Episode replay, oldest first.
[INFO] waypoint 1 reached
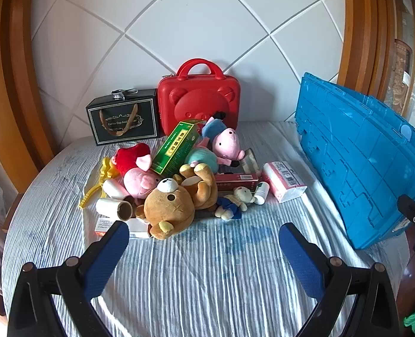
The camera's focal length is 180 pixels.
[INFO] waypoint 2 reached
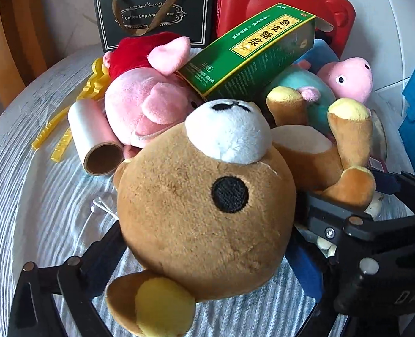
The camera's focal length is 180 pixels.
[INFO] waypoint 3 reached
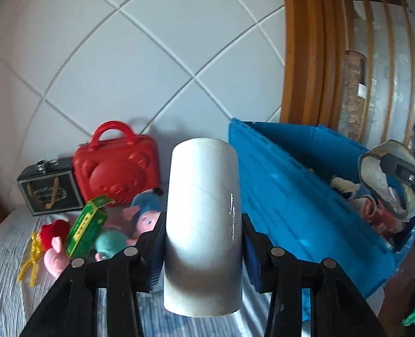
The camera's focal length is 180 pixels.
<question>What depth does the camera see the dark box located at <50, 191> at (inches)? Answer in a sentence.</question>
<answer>From the look of it, the dark box located at <50, 191> is 18.4 inches from the camera.</answer>
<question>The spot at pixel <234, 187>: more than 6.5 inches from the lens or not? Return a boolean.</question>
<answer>False</answer>
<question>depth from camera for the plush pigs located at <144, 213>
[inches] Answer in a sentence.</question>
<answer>The plush pigs located at <144, 213> are at a depth of 18.9 inches.</answer>
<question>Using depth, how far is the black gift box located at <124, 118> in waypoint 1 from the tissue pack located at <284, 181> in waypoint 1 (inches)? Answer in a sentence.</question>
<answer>The Euclidean distance from the black gift box located at <124, 118> in waypoint 1 to the tissue pack located at <284, 181> in waypoint 1 measures 22.5 inches.</answer>
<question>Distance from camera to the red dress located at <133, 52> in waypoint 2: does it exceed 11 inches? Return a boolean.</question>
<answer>False</answer>
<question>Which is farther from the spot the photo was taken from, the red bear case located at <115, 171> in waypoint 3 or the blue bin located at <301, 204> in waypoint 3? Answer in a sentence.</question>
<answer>In terms of distance to the camera, between the red bear case located at <115, 171> in waypoint 3 and the blue bin located at <301, 204> in waypoint 3 the larger belongs to the red bear case.</answer>
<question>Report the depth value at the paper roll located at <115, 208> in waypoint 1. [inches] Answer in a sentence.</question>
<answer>The distance from the camera to the paper roll located at <115, 208> in waypoint 1 is 14.4 inches.</answer>
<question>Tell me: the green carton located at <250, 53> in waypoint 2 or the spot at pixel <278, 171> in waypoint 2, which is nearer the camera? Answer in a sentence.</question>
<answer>Weighing the green carton located at <250, 53> in waypoint 2 against the spot at pixel <278, 171> in waypoint 2 for camera distance, the nearer is the spot at pixel <278, 171> in waypoint 2.</answer>
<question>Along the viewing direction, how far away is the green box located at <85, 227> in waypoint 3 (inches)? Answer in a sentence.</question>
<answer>The camera is separated from the green box located at <85, 227> in waypoint 3 by 14.2 inches.</answer>
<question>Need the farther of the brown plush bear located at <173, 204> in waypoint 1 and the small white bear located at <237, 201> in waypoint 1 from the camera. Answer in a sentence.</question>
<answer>As for the brown plush bear located at <173, 204> in waypoint 1 and the small white bear located at <237, 201> in waypoint 1, the farther away is the small white bear.</answer>
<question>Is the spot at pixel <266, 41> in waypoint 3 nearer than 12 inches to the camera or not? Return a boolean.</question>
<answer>False</answer>
